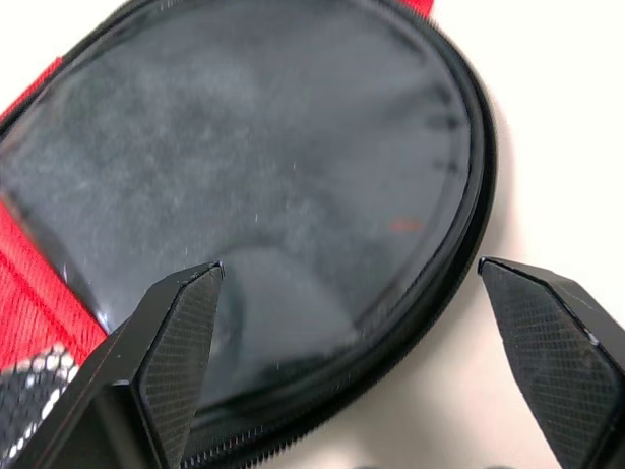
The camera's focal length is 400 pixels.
What's the as-the-crow-flies distance from the surface at [151, 94] to the surface at [520, 136]?
=> 14.0 centimeters
Which one is less deep in the scene, the surface at [375, 73] or the surface at [65, 68]?
=> the surface at [375, 73]
the depth at the surface at [322, 178]?
=> 12.9 centimeters
dist the surface at [65, 68] to the surface at [114, 108]?
=> 5.4 centimeters
Depth to the surface at [371, 324], please.
=> 10.8 centimeters
How much distance lies between the surface at [322, 178] and the surface at [375, 73], point to point?
=> 5.1 centimeters
